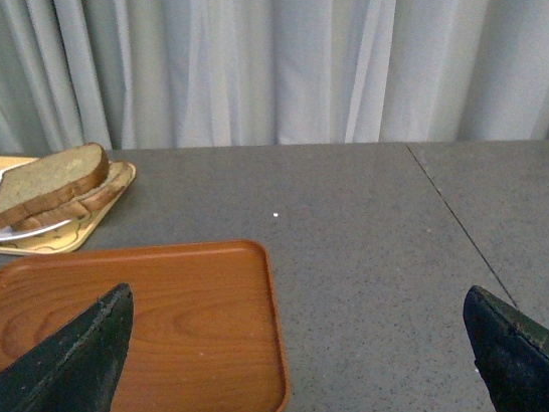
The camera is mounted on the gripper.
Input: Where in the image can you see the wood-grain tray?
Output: 146,334
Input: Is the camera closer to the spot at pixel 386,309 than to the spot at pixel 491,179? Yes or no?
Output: Yes
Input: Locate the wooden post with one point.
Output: I can't see the wooden post here.
